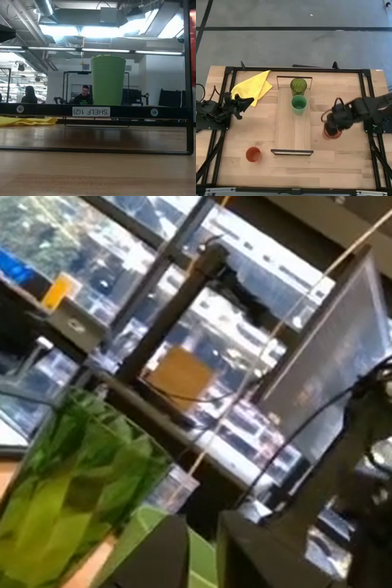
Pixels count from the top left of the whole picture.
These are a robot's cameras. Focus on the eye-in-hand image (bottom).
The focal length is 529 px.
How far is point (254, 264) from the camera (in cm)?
341.5
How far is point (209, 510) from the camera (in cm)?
126.6
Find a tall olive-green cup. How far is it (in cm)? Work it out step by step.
Location: (59, 506)
Endpoints: (9, 484), (93, 552)
Size in the image = √((93 - 9)² + (552 - 484)²) = 108 px
Physical size ≈ 7.3 cm
Depth = focal length · physical size / size in the image = 529 · 7.3 / 108 = 35.8 cm
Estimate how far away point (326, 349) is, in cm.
115.0
